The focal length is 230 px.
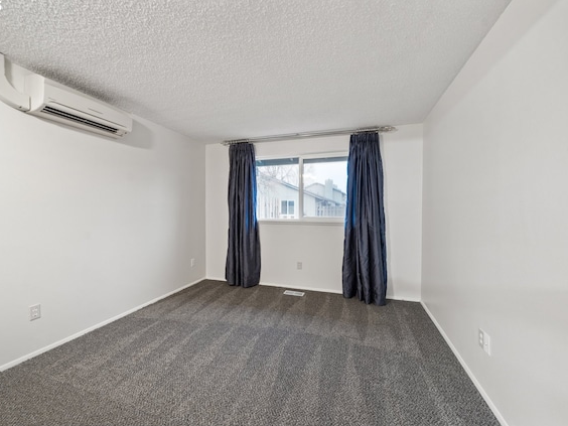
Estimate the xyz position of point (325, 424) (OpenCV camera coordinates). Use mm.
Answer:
(220, 1129, 1253)

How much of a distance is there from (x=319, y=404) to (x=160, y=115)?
3029mm

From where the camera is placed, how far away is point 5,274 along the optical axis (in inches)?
63.8

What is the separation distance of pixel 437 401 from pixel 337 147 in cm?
272

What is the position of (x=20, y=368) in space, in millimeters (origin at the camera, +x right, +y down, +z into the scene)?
(-1910, 1121, 1631)

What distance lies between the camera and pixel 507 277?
125 cm

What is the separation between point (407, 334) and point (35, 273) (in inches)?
125

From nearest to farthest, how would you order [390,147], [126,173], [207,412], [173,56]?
[207,412], [173,56], [126,173], [390,147]

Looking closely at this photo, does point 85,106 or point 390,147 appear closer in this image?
point 85,106

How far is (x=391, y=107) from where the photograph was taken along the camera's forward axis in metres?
2.46

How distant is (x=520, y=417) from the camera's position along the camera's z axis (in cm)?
115

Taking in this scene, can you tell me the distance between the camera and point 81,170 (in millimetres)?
2085

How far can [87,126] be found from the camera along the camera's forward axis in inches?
80.5

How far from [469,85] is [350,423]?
2272mm

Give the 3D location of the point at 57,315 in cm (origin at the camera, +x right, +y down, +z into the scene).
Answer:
(-192, 87, 192)

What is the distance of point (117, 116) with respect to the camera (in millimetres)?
2180

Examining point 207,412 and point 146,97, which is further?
point 146,97

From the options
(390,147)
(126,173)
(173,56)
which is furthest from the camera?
(390,147)

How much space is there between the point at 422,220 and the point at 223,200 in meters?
2.83

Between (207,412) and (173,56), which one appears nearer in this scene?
(207,412)

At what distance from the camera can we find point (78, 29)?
133 centimetres

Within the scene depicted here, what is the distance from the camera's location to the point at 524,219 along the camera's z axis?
113 centimetres

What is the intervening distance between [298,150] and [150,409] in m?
3.06
